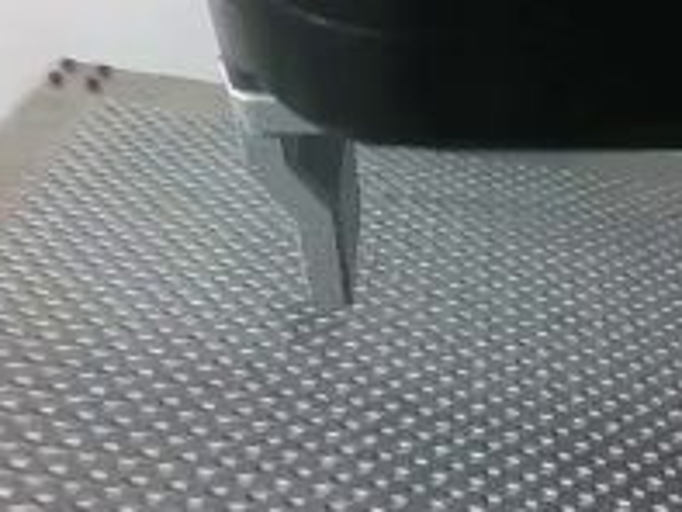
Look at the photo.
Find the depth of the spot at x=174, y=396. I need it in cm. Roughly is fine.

Close to 60 cm.

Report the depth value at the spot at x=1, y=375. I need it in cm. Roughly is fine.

61 cm, roughly.

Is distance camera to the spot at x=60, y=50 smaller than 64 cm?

no

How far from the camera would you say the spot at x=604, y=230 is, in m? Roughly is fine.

Somewhere near 0.79 m.

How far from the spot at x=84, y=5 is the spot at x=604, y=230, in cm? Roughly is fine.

My estimate is 88 cm.

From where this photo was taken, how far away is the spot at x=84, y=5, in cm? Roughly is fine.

It's about 142 cm away.

